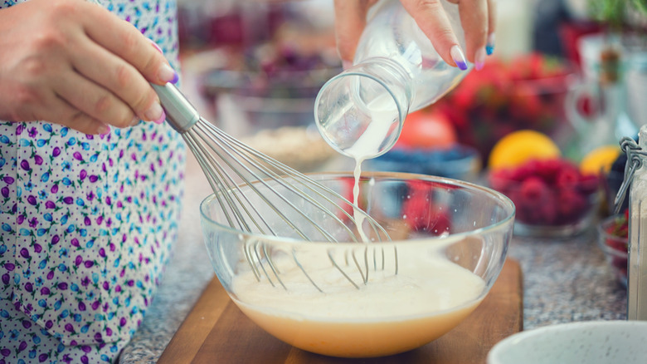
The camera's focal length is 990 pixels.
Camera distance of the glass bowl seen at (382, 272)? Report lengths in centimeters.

67.6 cm

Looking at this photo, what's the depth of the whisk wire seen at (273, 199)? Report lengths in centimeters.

75.4 cm

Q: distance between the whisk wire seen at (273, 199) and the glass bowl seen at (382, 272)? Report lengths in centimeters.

12.1 cm

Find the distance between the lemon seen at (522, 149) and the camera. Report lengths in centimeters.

109.2 cm

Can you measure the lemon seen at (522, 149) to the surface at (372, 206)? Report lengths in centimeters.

35.9 cm

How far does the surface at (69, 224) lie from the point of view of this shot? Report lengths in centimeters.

71.9 cm

